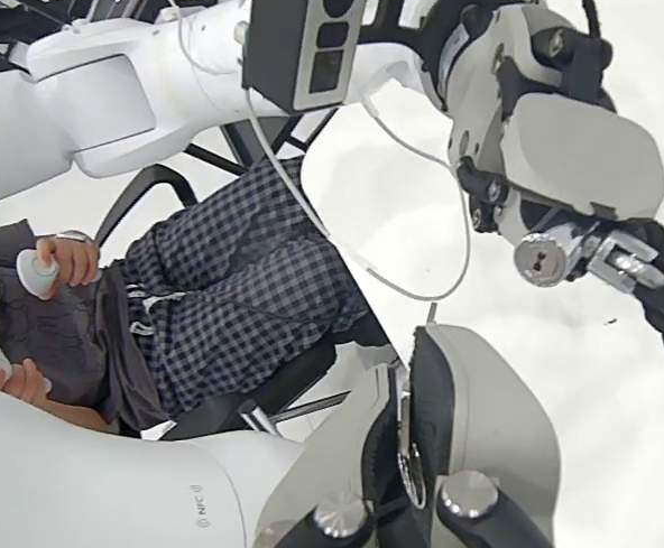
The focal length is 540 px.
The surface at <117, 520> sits 37.4 cm from the camera.
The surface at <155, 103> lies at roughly 43.7 cm from the camera.
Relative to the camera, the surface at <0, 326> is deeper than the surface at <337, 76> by 68.9 cm.
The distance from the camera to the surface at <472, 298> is 56.9 cm.
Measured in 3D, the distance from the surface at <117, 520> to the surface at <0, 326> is 68.0 cm.
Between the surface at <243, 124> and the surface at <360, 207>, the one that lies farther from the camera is the surface at <243, 124>.
